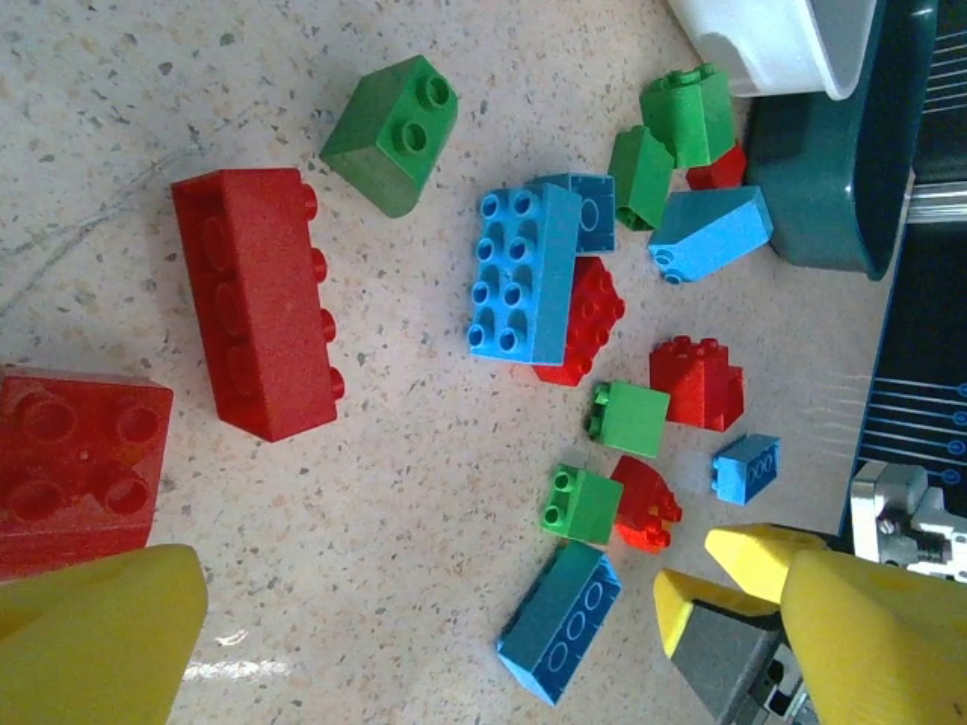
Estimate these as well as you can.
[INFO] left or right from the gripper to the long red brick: left
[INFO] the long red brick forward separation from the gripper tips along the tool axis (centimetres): 5.6
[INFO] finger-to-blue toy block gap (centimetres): 13.5
